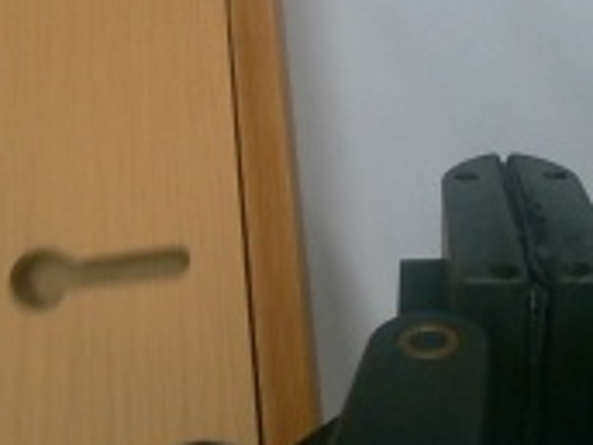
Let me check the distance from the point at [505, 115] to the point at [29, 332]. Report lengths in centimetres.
approx. 9.8 centimetres
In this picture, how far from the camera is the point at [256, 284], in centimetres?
approx. 13.2 centimetres
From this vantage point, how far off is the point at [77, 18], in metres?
approx. 0.145 metres
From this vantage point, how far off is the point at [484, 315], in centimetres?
approx. 7.5 centimetres
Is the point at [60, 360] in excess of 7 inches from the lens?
no
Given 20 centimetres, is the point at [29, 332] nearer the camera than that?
yes
